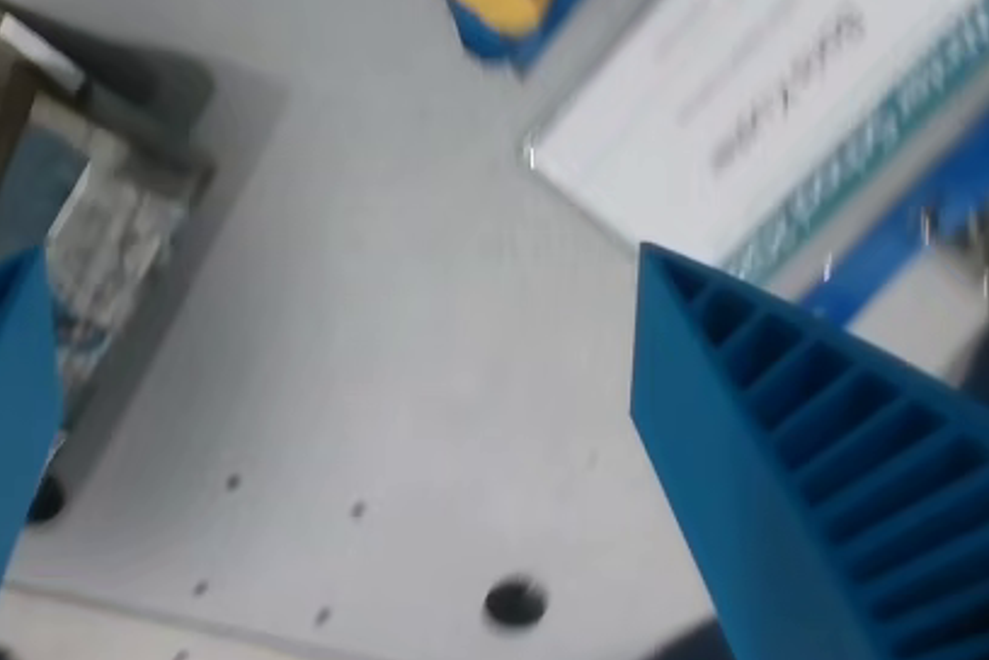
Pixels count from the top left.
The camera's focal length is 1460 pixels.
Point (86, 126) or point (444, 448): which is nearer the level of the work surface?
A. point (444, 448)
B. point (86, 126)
A
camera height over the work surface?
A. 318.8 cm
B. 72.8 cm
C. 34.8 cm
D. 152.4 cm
C
